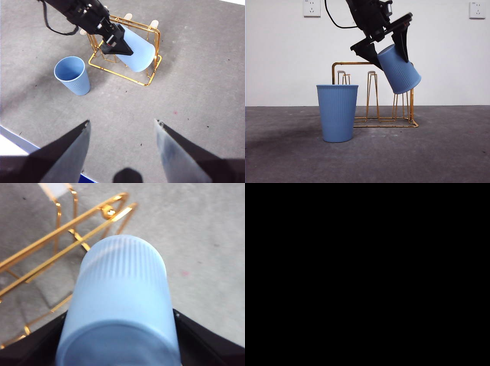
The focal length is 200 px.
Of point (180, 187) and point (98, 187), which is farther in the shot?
point (180, 187)

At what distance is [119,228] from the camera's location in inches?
12.82

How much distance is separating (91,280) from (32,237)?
8.78 inches

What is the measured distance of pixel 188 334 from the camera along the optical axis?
10.4cm

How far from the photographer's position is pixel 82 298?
99 millimetres

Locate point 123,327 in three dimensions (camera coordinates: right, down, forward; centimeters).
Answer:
(0.1, 2.2, 8.2)

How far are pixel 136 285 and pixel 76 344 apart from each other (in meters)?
0.039

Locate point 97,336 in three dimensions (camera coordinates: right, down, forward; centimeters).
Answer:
(-1.1, 2.7, 8.4)

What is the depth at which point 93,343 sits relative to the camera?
0.085m

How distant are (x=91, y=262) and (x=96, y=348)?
2.16 inches

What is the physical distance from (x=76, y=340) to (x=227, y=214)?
41.3 cm

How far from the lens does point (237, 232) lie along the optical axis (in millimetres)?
394

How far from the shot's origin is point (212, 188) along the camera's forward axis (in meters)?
0.401

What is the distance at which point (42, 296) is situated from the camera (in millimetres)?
275

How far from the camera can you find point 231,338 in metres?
0.338

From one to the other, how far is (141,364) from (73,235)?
0.253m

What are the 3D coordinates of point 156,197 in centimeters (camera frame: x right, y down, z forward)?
(6.1, -14.0, 36.2)

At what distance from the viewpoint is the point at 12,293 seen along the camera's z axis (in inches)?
10.48

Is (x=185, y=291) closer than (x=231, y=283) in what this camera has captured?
Yes

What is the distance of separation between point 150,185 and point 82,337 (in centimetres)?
34.5

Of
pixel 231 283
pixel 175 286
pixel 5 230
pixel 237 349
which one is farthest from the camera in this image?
pixel 231 283

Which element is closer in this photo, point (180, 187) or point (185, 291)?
point (185, 291)

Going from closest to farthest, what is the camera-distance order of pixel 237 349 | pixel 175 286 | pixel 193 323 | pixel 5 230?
pixel 237 349, pixel 193 323, pixel 5 230, pixel 175 286
